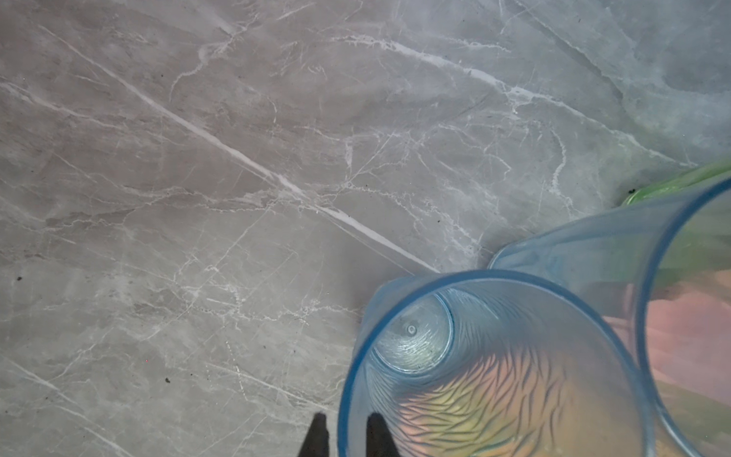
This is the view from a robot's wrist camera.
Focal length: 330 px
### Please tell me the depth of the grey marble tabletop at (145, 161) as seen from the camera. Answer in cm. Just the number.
23.0

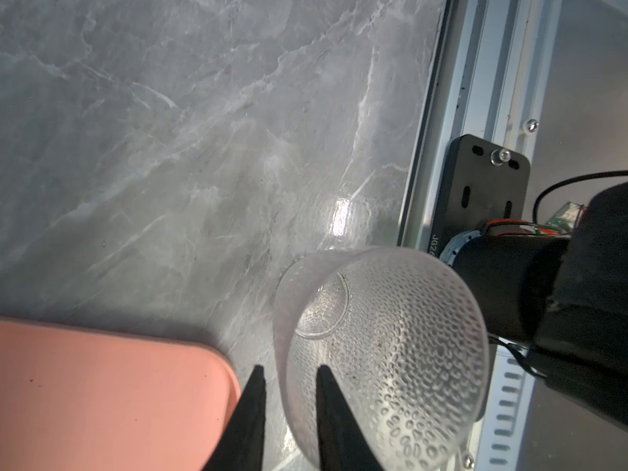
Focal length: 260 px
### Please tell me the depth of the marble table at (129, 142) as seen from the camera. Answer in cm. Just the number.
15.3

